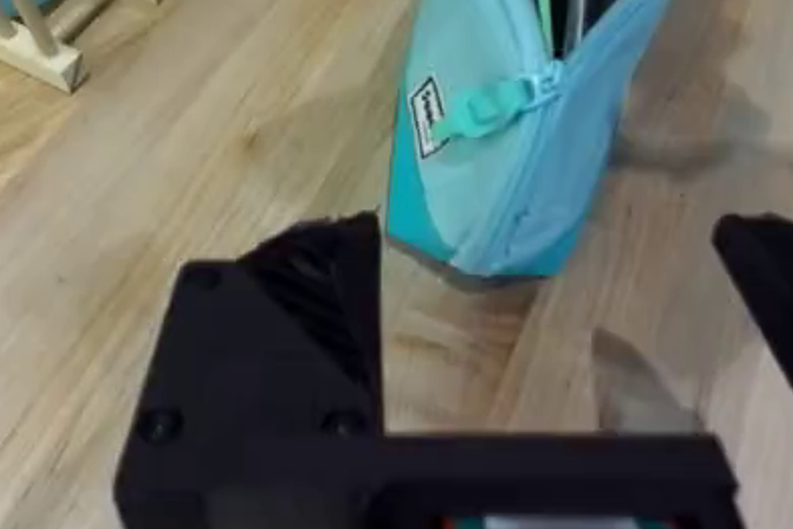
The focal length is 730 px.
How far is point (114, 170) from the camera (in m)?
0.330
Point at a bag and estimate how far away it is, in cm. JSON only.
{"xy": [507, 110], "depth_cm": 24.7}
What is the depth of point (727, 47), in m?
0.387
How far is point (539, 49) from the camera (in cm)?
25.0
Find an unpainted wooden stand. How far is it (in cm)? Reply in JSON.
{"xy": [29, 41], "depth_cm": 34.5}
